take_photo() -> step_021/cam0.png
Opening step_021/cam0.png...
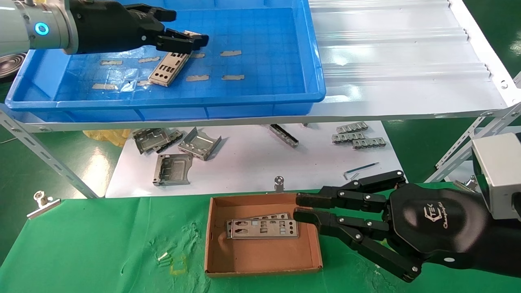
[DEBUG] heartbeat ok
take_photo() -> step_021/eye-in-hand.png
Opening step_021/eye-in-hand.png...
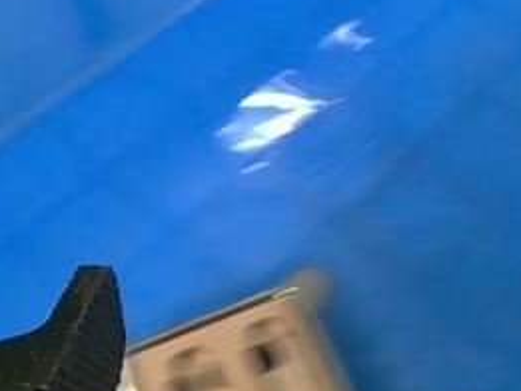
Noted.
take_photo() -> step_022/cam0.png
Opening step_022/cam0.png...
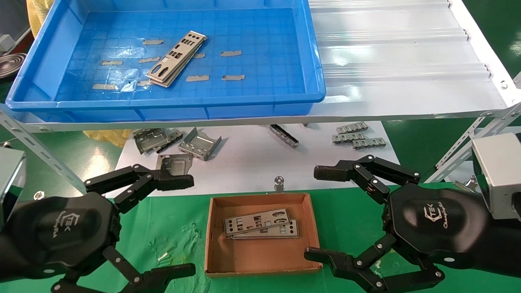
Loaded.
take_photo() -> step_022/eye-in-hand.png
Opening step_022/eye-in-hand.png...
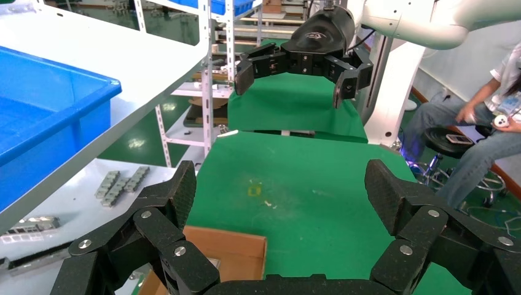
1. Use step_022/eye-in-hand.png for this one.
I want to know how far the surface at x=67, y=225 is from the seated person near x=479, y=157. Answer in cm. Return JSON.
{"result_cm": 189.7}
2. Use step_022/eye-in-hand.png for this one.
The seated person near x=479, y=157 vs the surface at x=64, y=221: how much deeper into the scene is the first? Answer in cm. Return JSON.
{"result_cm": 75.6}
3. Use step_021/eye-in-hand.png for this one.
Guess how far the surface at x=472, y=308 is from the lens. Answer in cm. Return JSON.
{"result_cm": 23.2}
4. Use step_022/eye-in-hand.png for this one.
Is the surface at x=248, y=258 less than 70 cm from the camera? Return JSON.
{"result": true}
